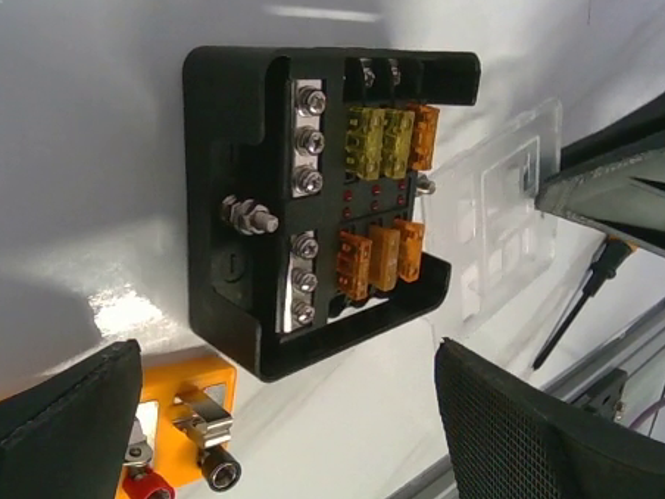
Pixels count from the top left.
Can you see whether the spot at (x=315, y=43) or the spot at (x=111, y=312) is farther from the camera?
The spot at (x=315, y=43).

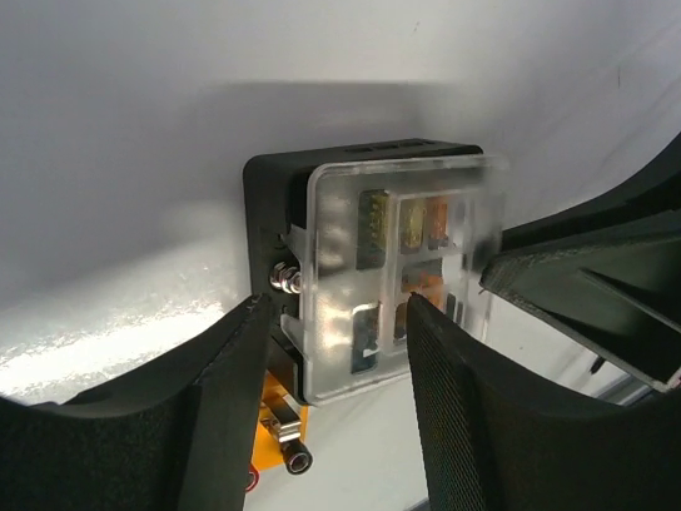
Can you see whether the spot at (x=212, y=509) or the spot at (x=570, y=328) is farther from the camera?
The spot at (x=570, y=328).

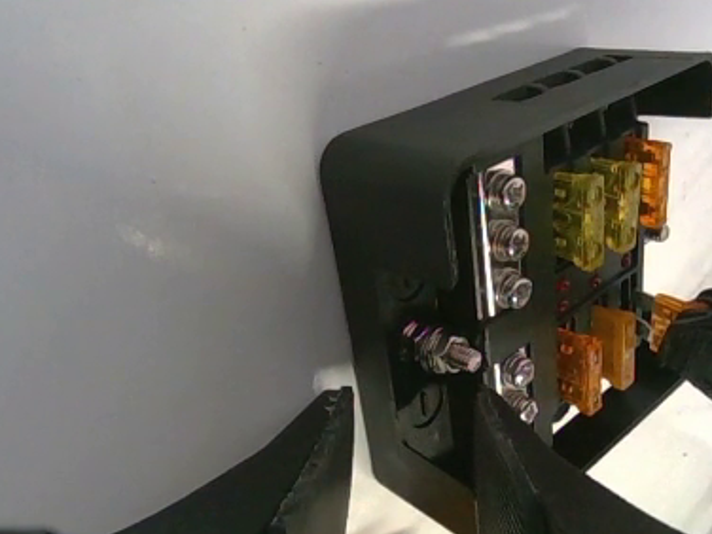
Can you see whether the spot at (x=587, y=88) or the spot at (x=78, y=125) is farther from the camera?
The spot at (x=587, y=88).

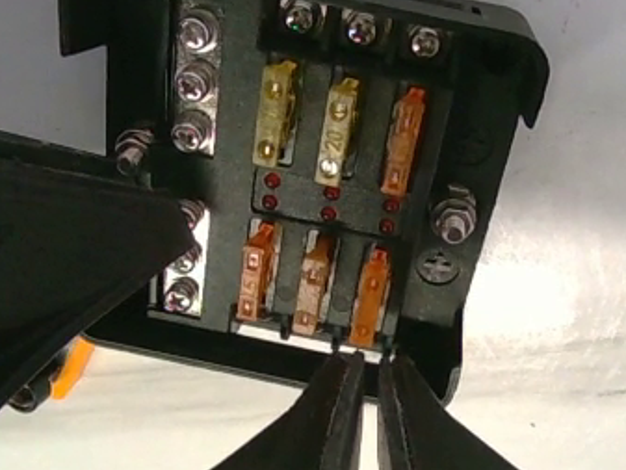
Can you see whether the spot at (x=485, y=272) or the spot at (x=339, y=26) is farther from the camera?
The spot at (x=485, y=272).

